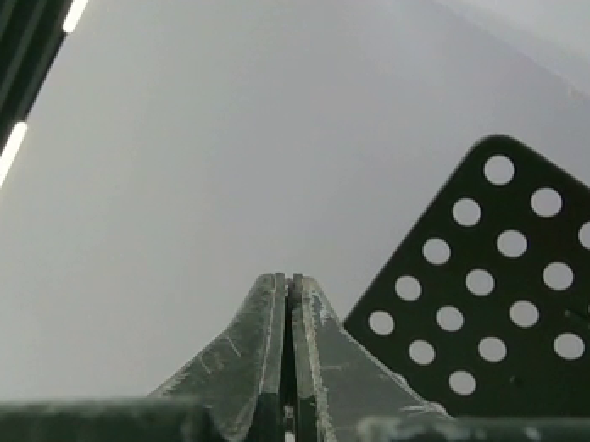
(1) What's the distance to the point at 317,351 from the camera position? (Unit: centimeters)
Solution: 10 centimeters
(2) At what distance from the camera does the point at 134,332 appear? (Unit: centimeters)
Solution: 94 centimeters
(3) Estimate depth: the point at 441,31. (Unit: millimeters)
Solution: 751 millimeters
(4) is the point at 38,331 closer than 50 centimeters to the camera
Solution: no
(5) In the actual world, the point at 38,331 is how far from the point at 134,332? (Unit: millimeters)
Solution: 166 millimeters
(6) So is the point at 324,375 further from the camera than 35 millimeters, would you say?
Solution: yes
